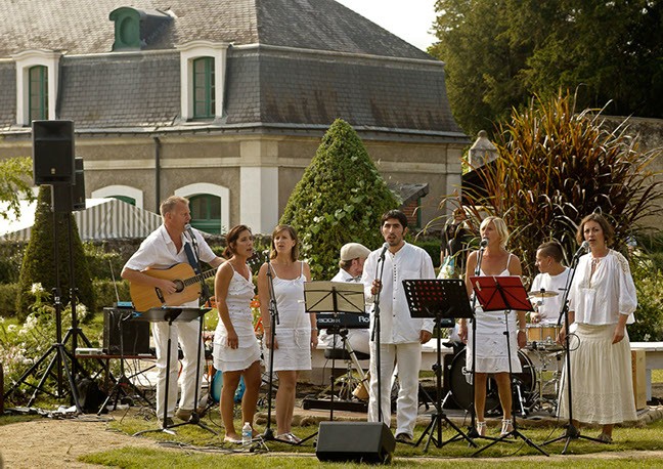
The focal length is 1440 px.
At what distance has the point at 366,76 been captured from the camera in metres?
33.7

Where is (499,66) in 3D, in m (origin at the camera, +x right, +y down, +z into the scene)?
(5.26, -5.26, 44.97)

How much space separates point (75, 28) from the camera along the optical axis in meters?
35.4

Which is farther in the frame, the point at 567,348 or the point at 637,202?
the point at 637,202

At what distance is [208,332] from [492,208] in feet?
11.1

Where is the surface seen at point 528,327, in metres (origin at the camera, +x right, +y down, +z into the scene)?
(1.72, 0.81, 12.59)

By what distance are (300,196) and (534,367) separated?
15.9 feet

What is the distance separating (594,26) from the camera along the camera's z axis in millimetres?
40000

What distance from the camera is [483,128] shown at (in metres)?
45.1

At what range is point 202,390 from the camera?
14.5 meters

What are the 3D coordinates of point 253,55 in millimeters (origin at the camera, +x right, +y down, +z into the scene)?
(-1747, -3985, 32125)

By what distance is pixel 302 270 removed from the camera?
11.6m

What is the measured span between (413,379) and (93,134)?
2316 centimetres

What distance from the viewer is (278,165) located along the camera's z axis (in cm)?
3244

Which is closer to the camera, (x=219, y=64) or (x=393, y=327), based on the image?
(x=393, y=327)

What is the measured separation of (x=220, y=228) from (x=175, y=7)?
5.74 metres

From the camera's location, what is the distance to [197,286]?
40.7ft

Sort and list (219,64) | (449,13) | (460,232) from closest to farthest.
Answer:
(460,232) < (219,64) < (449,13)

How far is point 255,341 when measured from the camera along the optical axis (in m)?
11.4

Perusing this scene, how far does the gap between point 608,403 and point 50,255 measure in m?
13.5

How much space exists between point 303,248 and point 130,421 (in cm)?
431

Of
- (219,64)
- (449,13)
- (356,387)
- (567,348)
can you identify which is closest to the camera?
(567,348)
